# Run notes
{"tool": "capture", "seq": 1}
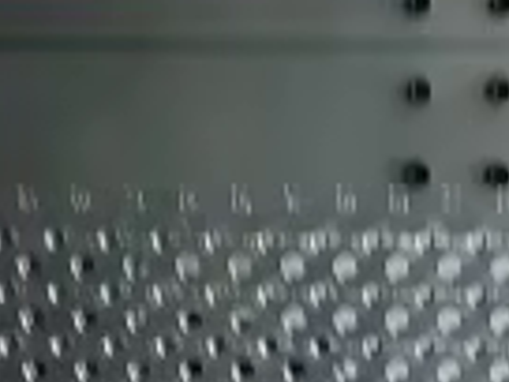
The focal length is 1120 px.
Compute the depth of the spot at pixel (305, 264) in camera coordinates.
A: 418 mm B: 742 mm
A
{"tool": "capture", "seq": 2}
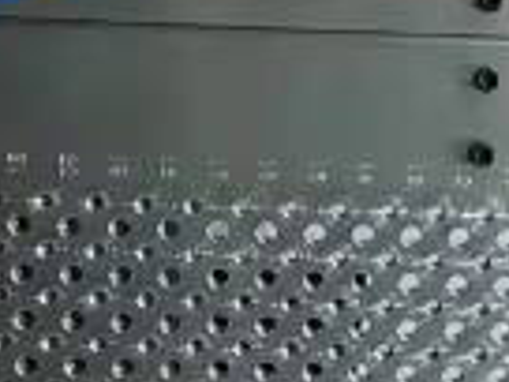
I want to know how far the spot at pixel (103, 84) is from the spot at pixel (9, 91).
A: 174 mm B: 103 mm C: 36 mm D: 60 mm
C
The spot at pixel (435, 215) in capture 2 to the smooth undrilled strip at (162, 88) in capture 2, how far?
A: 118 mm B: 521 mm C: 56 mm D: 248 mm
A
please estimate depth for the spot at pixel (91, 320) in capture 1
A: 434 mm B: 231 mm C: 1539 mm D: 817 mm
A
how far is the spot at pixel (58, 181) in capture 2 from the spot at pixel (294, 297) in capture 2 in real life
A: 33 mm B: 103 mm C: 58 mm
B
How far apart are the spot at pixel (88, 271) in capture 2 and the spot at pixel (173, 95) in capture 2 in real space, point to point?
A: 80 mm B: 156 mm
A
